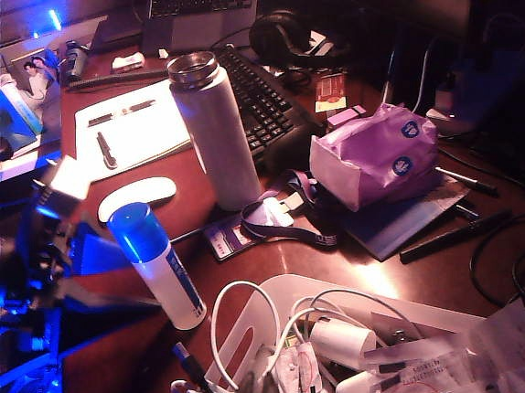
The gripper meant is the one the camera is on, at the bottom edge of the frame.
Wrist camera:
sideways alignment to the flask (mm; positive means right):
-94
gripper tip distance to the lanyard card (mm):
436
axial distance tip to the flask (mm):
397
the pinkish pouch L/R of the jaws:
right
required lateral move for the glue:
left
the box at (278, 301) distance from fingertips (mm):
260
fingers to the pinkish pouch forward along the tool axis (mm):
393
forward gap from the gripper tips along the gripper's axis to the glue (mm):
236
